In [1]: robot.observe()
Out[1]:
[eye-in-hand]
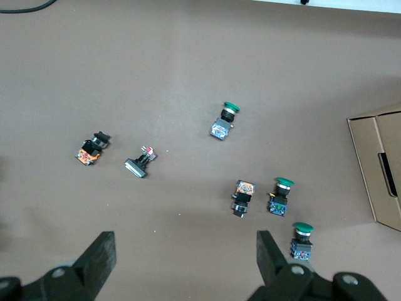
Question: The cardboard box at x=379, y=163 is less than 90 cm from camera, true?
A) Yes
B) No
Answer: A

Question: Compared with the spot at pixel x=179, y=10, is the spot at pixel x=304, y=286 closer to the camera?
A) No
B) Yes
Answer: B

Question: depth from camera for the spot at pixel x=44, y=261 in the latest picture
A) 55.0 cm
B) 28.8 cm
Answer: A

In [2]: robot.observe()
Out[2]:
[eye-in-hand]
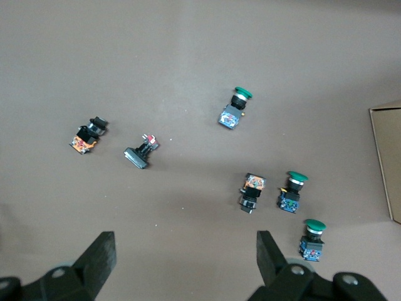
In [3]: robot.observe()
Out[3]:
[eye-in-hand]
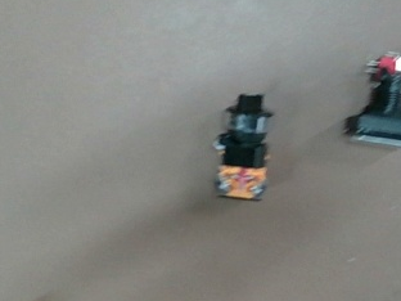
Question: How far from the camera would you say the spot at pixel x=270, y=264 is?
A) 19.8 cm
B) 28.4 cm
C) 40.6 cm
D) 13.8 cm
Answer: C

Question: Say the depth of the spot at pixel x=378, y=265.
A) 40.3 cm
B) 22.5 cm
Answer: A

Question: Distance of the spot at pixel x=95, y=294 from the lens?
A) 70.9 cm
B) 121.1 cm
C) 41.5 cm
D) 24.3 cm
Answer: C

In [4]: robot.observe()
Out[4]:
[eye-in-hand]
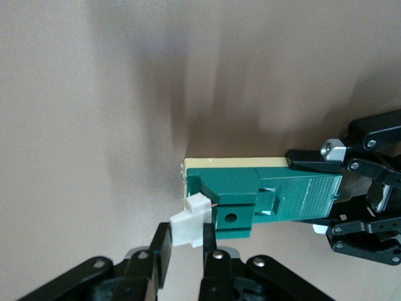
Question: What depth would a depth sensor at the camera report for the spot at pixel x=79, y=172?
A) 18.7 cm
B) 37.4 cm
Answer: A

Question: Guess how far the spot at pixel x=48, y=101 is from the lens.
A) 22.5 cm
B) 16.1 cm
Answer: B

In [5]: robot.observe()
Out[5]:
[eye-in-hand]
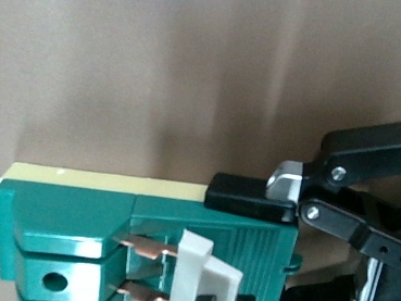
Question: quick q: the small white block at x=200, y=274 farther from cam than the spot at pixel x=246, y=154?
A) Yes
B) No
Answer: B

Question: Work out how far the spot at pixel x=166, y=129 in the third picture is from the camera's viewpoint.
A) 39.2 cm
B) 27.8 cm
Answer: A

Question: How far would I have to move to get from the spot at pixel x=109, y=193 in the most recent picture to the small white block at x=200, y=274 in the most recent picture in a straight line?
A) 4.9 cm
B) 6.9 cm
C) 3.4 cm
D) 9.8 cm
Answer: A

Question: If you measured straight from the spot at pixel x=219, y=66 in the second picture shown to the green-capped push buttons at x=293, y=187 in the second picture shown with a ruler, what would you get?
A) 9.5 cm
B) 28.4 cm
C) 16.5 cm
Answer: B

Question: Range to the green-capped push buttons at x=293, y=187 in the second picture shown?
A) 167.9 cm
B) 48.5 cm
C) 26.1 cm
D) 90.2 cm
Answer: B

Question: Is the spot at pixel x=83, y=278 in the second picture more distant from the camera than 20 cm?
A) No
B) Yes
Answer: A

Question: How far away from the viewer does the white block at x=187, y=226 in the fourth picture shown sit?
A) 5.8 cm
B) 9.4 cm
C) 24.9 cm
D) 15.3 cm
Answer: D

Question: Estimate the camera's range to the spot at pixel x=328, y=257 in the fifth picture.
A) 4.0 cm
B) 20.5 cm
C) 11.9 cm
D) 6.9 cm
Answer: B

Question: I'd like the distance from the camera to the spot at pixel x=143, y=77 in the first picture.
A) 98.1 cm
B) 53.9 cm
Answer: B

